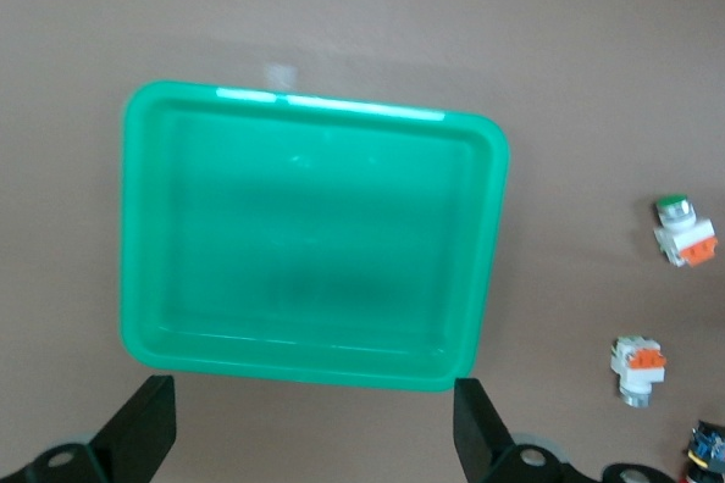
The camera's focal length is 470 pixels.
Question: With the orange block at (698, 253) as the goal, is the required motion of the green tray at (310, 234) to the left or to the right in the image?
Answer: right

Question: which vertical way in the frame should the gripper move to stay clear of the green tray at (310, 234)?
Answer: down

